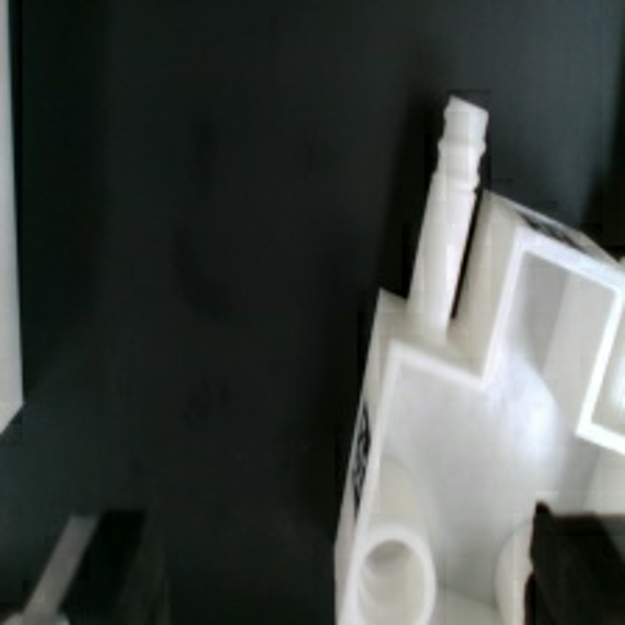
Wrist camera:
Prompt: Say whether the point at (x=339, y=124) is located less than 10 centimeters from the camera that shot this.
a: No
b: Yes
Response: a

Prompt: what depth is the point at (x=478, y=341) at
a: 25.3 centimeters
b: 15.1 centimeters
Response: b

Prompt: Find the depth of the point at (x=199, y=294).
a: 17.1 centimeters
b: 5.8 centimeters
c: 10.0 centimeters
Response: a

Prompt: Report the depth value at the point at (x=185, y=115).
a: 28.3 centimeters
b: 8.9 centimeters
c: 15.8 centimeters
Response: c

